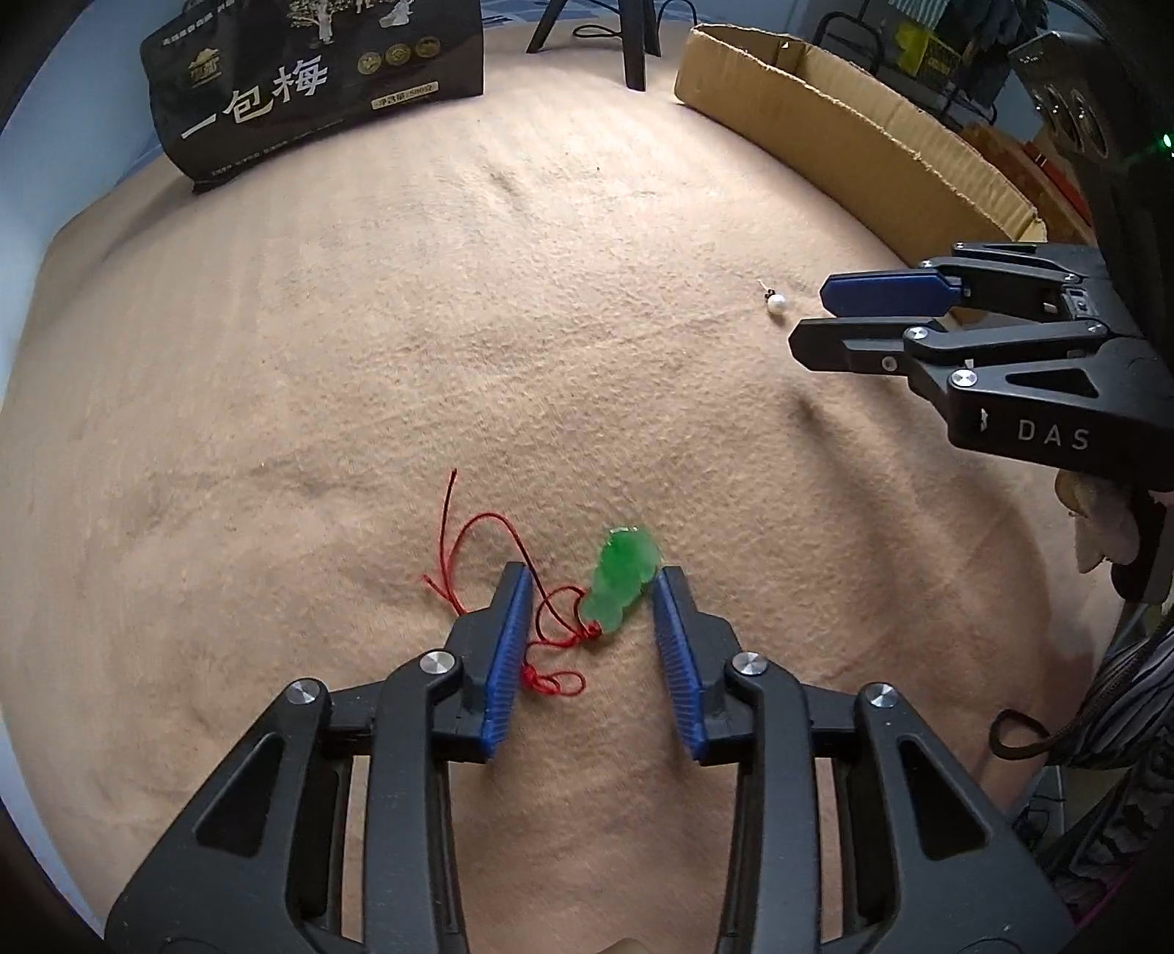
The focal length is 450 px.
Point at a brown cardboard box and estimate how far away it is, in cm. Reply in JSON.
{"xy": [844, 125], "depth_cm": 15.9}
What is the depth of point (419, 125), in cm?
20.5
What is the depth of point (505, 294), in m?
0.15
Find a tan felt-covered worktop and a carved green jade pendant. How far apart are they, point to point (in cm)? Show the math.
Tan felt-covered worktop: pixel (367, 353), depth ≈ 14.0 cm
Carved green jade pendant: pixel (621, 578), depth ≈ 12.1 cm
Gap across the image ≈ 11.0 cm
Depth gap = 14.0 − 12.1 = 1.9 cm
Total distance = √(gap across the image² + depth gap²) = √(11.0² + 1.9²) = 11.2 cm
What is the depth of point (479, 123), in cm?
20.7
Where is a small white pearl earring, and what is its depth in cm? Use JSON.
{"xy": [776, 305], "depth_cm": 16.1}
